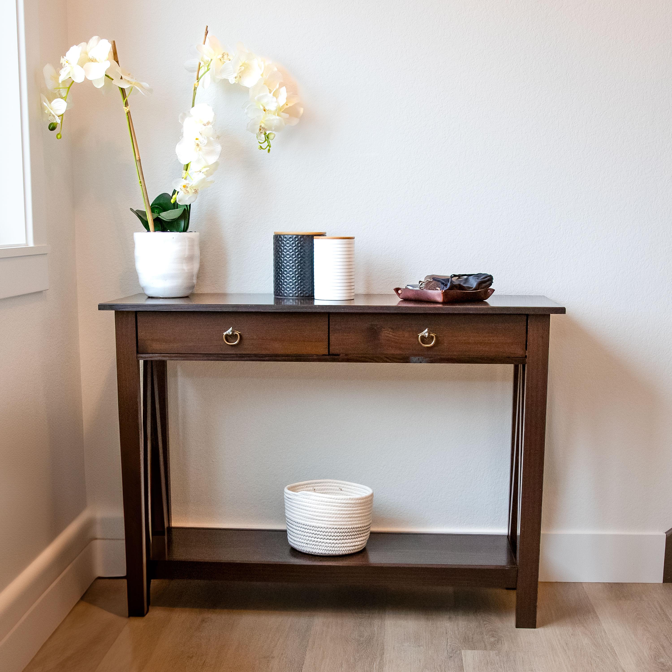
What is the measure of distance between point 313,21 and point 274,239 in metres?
0.62

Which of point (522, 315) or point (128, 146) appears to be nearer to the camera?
point (522, 315)

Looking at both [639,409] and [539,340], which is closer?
[539,340]

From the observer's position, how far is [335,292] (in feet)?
5.84

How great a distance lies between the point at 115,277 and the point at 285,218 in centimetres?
53

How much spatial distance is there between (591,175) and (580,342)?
47 centimetres

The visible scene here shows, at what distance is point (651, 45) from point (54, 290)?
1732mm

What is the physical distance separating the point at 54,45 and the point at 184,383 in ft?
3.20

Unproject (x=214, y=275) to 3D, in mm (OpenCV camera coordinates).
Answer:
(-350, -176, 2037)

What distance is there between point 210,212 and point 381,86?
23.2 inches

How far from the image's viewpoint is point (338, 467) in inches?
82.4

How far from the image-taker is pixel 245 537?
2.01m

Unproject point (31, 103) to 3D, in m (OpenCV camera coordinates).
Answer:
(-0.74, -0.56, 1.71)

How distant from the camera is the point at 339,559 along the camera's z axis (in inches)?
72.1

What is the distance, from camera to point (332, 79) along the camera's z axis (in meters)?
1.94

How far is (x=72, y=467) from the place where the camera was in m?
2.01

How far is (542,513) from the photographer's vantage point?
6.79 feet

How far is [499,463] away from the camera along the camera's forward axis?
6.76ft

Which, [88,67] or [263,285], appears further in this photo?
[263,285]

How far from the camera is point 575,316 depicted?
2.00 m

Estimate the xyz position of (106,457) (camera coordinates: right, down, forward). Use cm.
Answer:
(-69, 36, 212)
